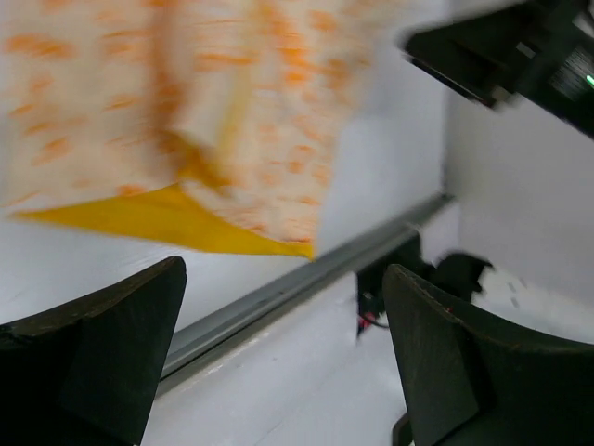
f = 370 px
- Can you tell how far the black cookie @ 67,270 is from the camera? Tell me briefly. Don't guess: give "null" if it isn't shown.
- null
